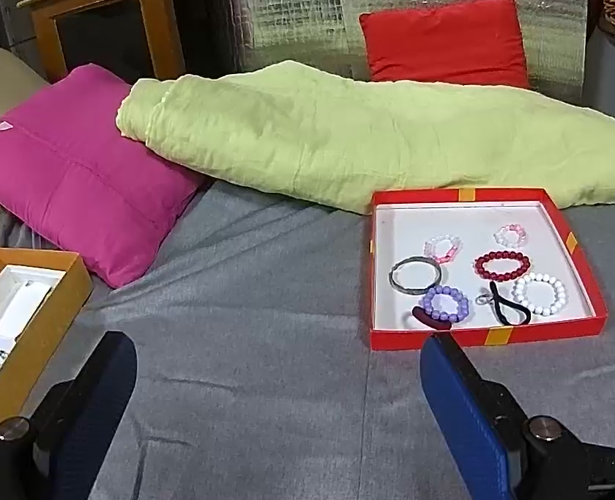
**Question:** So how far away from us is the surface at <600, 96> in this picture?
**Answer:** Roughly 1044 millimetres.

**Question:** So how far away from us is the surface at <85, 229> in this picture?
**Answer:** Roughly 573 millimetres.

**Question:** So how far away from us is the surface at <28, 144> in this picture?
**Answer:** Roughly 588 millimetres.

**Question:** So how far away from us is the surface at <262, 476> in this picture?
**Answer:** Roughly 353 millimetres.

**Question:** So how far away from us is the surface at <482, 35> in this picture?
**Answer:** Roughly 946 millimetres.

**Question:** So how far away from us is the surface at <449, 377> in this picture?
**Answer:** Roughly 102 millimetres.

**Question:** Please give distance of the surface at <600, 96> from the surface at <482, 35>.
**Answer:** Roughly 445 millimetres.

**Question:** How far does the camera sit from the surface at <143, 116>?
**Answer:** Roughly 622 millimetres.

